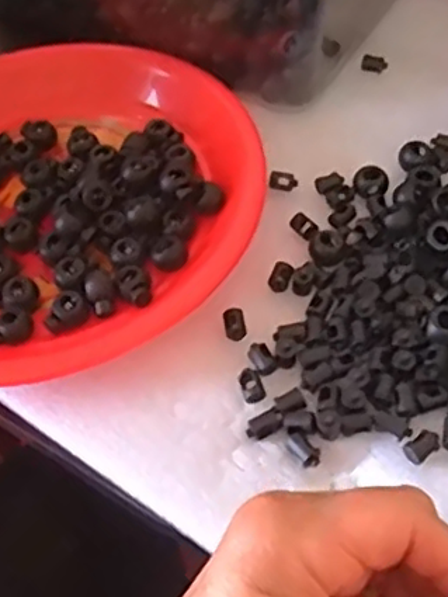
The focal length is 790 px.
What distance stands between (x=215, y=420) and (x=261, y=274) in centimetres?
7.6

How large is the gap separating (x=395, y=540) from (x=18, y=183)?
0.898 ft

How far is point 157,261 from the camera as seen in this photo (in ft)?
1.239

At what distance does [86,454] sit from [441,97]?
0.915 feet

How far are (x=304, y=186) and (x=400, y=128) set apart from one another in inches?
2.78

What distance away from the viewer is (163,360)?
36.1 cm

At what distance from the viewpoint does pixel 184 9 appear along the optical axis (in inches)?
17.02

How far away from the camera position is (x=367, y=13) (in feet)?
1.502

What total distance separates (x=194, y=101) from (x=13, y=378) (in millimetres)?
186

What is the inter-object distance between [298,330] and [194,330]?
0.047 meters

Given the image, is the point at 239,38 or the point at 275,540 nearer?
the point at 275,540

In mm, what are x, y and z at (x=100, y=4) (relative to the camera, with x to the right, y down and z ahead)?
(-74, -176, 458)

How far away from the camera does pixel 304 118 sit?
1.463ft

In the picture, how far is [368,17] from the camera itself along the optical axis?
46.2cm

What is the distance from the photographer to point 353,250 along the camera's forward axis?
0.381 meters

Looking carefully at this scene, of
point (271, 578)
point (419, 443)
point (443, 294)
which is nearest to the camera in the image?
point (271, 578)

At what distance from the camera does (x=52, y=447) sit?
1.138ft

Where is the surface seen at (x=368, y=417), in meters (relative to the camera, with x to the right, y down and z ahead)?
(0.060, 0.050, 0.338)

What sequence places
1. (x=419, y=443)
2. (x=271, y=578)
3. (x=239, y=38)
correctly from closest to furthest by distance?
1. (x=271, y=578)
2. (x=419, y=443)
3. (x=239, y=38)

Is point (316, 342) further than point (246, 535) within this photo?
Yes

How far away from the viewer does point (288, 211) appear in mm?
403

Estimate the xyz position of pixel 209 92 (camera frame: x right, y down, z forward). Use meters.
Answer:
(-0.008, -0.113, 0.425)
